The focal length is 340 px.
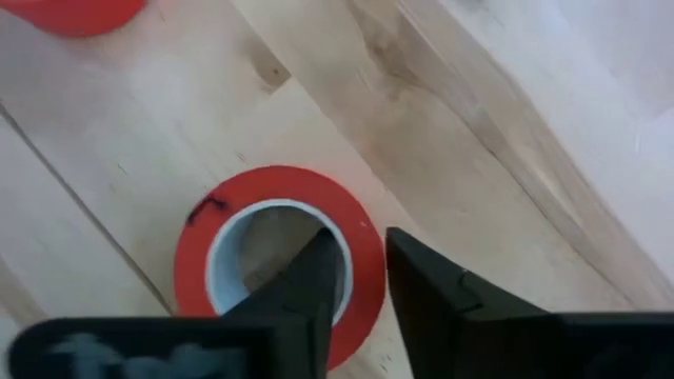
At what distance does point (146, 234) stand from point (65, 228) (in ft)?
0.10

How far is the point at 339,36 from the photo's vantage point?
12.2cm

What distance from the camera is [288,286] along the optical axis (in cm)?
6.7

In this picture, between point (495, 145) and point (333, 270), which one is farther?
point (495, 145)

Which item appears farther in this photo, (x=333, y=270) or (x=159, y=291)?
(x=159, y=291)

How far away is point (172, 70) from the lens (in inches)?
4.77

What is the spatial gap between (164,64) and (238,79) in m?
0.03

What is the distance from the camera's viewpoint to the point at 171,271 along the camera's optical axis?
0.399ft

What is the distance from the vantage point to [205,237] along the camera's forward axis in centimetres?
10.0

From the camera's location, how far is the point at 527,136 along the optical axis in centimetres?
12.3

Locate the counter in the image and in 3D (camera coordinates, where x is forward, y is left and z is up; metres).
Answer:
(506, 137), at (0.123, -0.061, 0.018)

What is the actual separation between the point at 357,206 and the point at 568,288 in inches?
3.49

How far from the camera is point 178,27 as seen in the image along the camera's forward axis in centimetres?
12.1

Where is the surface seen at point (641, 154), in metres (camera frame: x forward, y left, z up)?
(0.124, -0.112, 0.012)

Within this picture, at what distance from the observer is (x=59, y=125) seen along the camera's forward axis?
12.1cm

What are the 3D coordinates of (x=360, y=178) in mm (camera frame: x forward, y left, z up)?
(122, -9, 3)

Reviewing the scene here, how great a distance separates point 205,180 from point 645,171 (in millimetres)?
159
